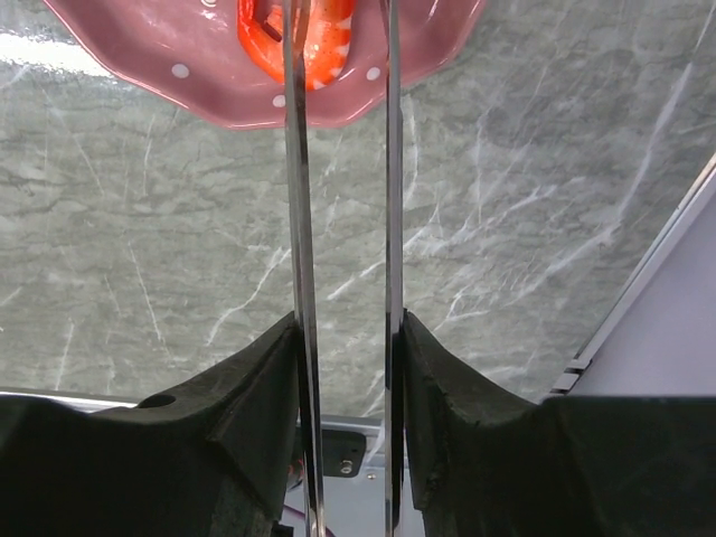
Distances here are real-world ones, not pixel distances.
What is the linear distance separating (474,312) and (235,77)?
0.680 ft

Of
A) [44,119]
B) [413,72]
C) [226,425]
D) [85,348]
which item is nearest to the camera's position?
[226,425]

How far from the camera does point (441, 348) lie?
0.11m

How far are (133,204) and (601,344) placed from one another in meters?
0.34

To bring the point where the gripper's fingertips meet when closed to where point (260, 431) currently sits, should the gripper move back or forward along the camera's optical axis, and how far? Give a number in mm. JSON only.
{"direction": "back", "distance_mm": 60}

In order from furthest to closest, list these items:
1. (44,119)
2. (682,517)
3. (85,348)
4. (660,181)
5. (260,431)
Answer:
(85,348) > (660,181) > (44,119) > (260,431) > (682,517)

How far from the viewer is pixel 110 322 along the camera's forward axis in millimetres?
309

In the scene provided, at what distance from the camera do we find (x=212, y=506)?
0.219 ft

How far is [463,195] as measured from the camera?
24.5cm

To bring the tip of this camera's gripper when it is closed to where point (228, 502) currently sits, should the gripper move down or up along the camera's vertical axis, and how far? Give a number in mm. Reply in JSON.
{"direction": "down", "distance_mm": 20}

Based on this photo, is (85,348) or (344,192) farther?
(85,348)

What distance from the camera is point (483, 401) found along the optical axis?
0.07m

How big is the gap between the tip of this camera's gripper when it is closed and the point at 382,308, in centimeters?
15.2

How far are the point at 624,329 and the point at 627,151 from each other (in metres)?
0.15

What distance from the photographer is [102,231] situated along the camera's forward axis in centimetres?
25.9

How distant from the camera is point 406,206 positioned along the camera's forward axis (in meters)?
0.25

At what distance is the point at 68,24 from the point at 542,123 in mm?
211

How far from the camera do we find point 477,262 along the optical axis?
0.903 feet

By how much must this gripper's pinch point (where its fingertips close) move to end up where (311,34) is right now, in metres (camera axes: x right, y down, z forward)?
(-0.017, -0.111, 0.026)

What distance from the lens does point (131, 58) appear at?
0.18 metres

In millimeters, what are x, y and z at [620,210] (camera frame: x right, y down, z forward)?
(146, -32, 251)

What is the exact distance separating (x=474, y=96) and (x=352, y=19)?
0.07 metres

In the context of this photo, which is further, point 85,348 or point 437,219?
point 85,348

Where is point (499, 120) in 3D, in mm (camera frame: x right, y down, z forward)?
(66, -73, 218)

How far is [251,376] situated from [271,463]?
0.077 feet

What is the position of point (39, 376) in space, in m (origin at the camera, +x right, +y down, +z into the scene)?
(-0.262, 0.088, 0.348)

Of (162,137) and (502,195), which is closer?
(162,137)
